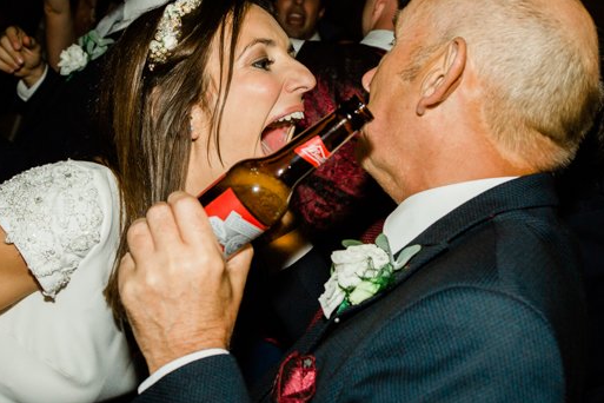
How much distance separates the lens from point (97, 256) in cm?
149

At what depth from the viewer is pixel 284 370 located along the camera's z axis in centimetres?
132

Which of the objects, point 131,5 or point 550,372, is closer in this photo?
point 550,372

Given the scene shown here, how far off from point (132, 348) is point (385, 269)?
77 centimetres

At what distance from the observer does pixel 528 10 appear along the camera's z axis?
4.49 ft

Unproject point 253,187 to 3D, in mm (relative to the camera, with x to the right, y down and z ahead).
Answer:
(-113, -31, 1487)

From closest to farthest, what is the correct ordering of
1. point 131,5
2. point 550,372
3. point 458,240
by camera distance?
point 550,372 → point 458,240 → point 131,5

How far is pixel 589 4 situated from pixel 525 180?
411cm

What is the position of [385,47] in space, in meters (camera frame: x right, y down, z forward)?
(0.30, -0.55, 2.34)

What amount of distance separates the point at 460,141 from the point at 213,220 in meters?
0.56

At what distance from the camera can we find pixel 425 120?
56.1 inches

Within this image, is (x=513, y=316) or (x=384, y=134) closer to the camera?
(x=513, y=316)

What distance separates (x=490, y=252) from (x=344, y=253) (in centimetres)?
33

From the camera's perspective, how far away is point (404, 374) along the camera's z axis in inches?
38.6

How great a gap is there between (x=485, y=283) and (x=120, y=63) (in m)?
1.26

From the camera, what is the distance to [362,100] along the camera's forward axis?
158 cm

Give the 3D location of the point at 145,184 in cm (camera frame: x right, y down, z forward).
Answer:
(-41, -5, 167)

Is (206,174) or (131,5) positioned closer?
(206,174)

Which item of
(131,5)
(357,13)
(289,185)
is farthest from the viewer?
(357,13)

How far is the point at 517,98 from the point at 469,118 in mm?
101

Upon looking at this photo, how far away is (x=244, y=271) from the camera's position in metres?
1.55

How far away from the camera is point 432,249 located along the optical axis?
124cm

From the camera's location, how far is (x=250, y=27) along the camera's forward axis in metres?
1.82
